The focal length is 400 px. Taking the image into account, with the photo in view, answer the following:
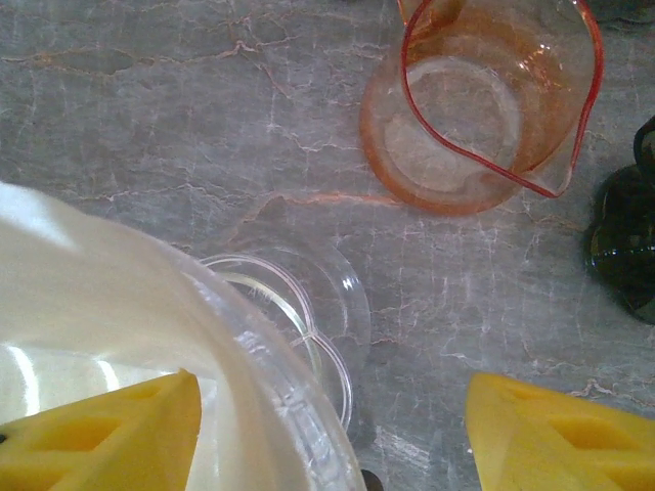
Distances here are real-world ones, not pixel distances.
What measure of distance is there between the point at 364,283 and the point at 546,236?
0.359ft

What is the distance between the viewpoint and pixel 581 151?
23.1 centimetres

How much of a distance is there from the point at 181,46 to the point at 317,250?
0.151 metres

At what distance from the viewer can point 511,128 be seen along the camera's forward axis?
0.233 meters

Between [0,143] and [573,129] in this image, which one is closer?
[573,129]

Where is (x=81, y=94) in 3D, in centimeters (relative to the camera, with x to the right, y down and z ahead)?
(-15.6, -9.2, 24.7)

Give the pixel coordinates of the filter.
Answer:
[92,297]

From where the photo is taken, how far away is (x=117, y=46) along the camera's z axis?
0.807ft

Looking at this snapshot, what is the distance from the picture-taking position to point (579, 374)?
0.231 m

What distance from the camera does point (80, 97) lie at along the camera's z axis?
0.247 meters

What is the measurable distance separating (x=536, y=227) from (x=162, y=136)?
23.1 cm

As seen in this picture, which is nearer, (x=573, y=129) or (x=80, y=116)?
(x=573, y=129)

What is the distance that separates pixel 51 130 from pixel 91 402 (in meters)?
0.239

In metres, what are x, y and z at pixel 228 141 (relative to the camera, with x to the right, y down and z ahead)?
(-0.062, -0.061, 0.242)

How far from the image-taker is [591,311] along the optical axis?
231 mm

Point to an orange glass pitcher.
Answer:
[481,113]

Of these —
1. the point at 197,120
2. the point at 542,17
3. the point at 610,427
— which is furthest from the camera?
the point at 197,120

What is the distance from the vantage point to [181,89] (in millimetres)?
244

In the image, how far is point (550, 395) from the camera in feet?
0.255
